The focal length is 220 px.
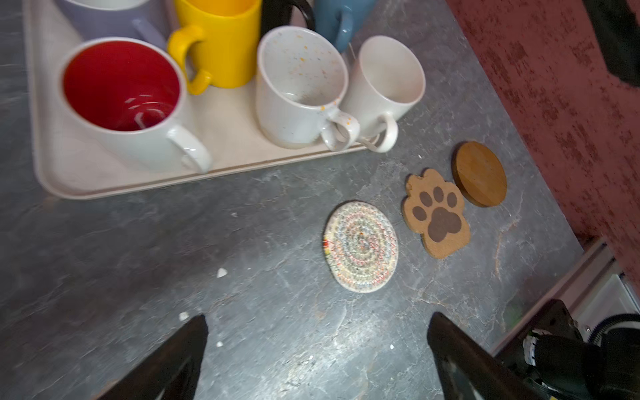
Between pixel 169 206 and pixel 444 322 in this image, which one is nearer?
pixel 444 322

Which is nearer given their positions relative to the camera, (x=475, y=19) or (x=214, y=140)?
(x=214, y=140)

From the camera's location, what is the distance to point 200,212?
24.8 cm

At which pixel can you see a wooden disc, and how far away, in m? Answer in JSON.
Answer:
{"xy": [481, 178], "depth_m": 0.379}

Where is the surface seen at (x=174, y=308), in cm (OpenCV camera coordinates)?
(-13.9, 10.0, 21.9)

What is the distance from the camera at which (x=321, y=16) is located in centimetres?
29.0

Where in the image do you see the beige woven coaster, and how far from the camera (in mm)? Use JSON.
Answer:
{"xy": [361, 247], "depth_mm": 287}

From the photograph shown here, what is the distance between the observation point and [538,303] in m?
0.359

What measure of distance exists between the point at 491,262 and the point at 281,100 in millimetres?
384

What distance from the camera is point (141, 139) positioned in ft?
0.581

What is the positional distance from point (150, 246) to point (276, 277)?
13.0 cm

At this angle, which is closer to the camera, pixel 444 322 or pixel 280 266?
pixel 444 322

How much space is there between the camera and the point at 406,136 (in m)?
0.368

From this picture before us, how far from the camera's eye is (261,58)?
0.673ft

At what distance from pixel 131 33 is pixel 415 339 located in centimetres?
43.0

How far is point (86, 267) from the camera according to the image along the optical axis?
0.207m

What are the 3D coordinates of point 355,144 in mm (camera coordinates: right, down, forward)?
(55, -73, 331)

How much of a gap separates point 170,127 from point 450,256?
376 mm

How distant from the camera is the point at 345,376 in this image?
249 millimetres
